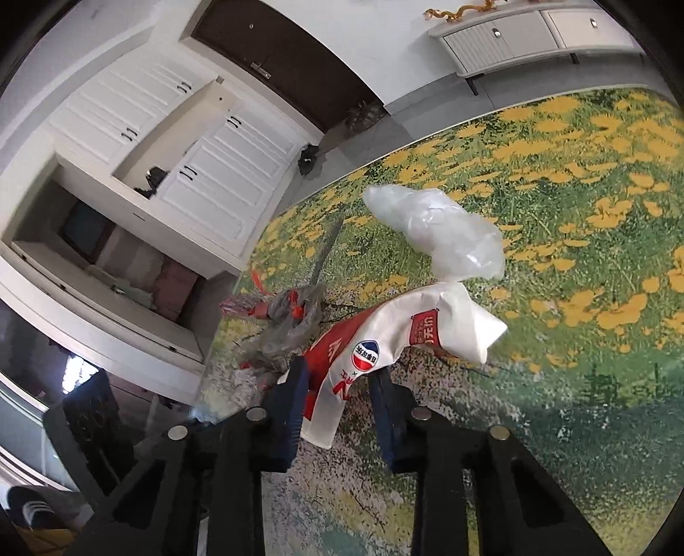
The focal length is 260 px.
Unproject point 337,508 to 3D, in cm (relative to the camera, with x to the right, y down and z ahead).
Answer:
(0.0, 11.3, 10.8)

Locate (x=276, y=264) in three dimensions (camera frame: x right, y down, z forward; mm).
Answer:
(-74, -41, 310)

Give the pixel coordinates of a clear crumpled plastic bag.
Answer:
(436, 227)

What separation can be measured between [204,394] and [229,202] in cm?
186.5

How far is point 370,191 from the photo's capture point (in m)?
0.15

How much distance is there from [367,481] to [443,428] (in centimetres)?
6.6

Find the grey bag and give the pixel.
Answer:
(291, 321)

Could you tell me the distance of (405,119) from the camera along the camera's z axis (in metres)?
1.29

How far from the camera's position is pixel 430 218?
0.12 m

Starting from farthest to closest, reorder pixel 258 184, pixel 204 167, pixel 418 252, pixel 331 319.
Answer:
pixel 258 184
pixel 204 167
pixel 331 319
pixel 418 252

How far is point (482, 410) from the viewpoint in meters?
0.09

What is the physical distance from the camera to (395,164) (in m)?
0.23

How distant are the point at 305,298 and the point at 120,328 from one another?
1.70m

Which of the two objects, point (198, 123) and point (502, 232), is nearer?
point (502, 232)

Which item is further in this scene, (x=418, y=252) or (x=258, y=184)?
(x=258, y=184)

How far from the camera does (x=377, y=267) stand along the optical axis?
179 millimetres

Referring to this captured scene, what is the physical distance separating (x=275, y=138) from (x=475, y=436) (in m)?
2.66

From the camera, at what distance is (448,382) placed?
0.11m

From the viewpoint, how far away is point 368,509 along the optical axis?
9.8 centimetres
